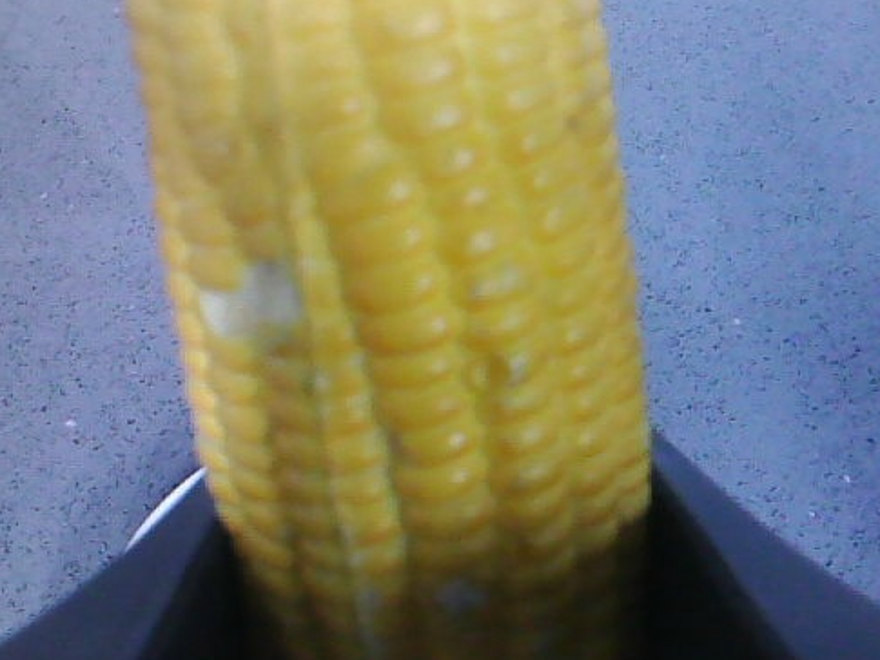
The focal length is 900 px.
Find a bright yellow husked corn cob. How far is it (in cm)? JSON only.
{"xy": [371, 49], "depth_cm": 7.7}
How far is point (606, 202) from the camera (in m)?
0.089
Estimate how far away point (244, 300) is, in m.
0.084
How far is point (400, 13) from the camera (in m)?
0.077
